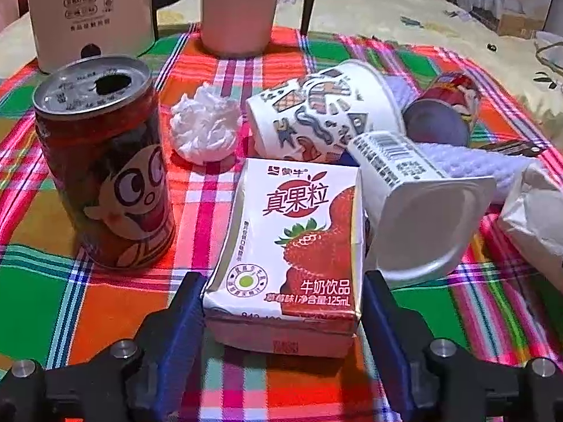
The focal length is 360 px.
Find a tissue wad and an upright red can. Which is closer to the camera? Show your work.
Tissue wad: at (205, 122), depth: about 19.6 cm
Upright red can: at (104, 162), depth: about 11.3 cm
Compare the depths: 11.3 < 19.6
Closer: upright red can
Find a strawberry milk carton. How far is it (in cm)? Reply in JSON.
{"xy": [289, 250], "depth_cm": 12.2}
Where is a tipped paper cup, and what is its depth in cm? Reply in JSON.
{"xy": [318, 110], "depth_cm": 19.4}
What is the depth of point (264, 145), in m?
0.195
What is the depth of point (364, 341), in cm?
14.0
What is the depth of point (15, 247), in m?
0.147
